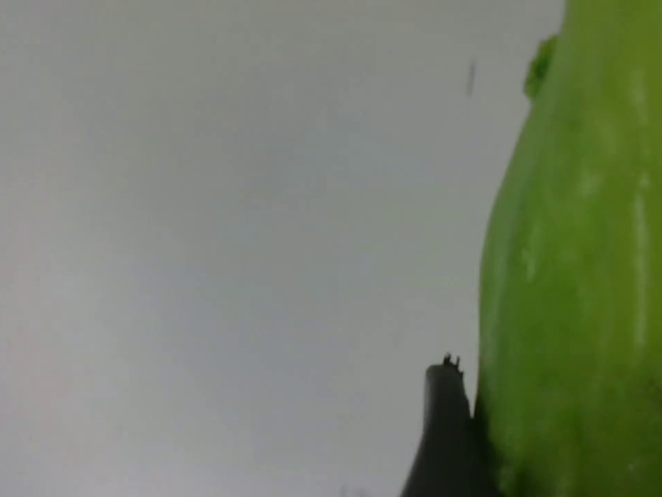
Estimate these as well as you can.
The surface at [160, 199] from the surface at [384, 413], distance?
About 11.1 centimeters.
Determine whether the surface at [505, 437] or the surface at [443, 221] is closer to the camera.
The surface at [505, 437], it seems.
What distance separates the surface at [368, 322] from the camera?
Close to 22.1 centimeters.
